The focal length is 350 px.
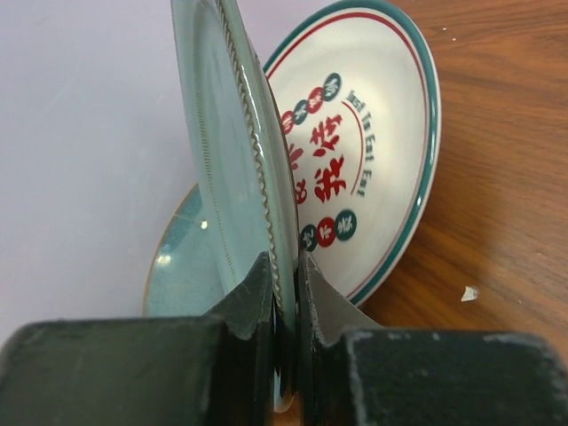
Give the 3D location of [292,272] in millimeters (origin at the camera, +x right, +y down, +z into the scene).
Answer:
(0, 16, 102)

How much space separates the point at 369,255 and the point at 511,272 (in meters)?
0.070

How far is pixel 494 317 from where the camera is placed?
161 millimetres

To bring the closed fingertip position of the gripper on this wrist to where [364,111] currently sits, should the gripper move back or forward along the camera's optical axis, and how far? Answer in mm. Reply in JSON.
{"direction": "forward", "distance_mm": 41}

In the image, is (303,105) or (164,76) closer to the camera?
(303,105)

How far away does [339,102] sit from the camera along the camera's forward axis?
0.684 ft

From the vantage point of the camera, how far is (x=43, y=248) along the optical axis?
29.7 centimetres

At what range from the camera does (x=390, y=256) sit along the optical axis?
0.149 meters

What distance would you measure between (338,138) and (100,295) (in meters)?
0.283

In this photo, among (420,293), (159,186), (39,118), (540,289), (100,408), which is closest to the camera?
(100,408)

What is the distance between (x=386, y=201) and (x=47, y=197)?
10.73 inches

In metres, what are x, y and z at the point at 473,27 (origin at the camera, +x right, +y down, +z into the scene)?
(0.129, -0.135, 0.245)

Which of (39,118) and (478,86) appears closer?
(478,86)

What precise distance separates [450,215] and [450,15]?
171 mm

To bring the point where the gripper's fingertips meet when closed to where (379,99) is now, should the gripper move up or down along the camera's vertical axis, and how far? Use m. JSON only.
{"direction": "up", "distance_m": 0.079}

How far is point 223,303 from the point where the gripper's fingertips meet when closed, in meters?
0.061

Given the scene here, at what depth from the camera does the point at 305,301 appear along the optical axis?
0.302 ft

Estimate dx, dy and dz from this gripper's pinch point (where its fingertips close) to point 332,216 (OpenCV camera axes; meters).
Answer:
(0.024, -0.019, 0.044)

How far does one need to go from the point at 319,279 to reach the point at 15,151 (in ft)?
0.894

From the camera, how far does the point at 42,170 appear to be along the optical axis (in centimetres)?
27.4

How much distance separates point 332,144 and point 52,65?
0.701 ft

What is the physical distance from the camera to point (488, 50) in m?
0.228

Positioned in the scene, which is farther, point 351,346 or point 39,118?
point 39,118

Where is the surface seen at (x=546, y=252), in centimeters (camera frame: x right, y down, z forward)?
(11.8, 1.6, 15.9)

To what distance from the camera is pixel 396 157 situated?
0.164m

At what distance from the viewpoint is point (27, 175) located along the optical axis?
27.0cm

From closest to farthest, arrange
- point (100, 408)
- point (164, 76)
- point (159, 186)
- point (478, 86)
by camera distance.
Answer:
point (100, 408) → point (478, 86) → point (164, 76) → point (159, 186)
